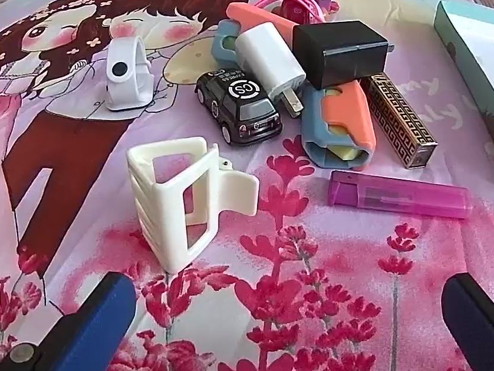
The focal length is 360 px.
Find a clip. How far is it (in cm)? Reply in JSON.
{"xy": [339, 137], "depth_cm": 19.2}
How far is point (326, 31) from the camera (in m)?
0.217
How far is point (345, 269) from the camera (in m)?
0.158
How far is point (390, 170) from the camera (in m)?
0.206
